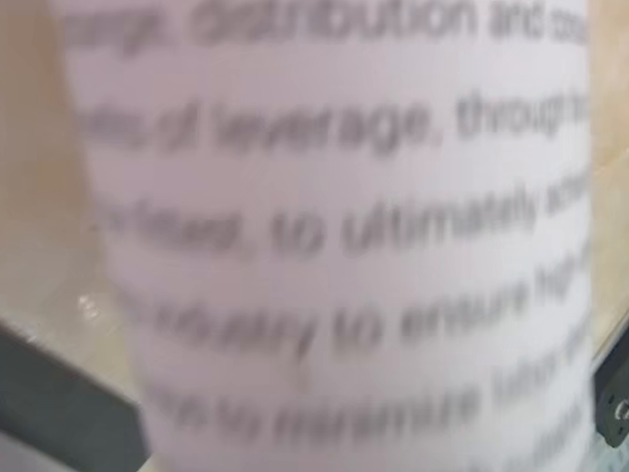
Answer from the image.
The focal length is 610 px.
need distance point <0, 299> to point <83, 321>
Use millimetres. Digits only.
19
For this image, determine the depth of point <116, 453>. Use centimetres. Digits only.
18.7
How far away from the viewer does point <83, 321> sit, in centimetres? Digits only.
16.7
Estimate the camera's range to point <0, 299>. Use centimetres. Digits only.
15.6
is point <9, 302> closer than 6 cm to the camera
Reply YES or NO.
NO
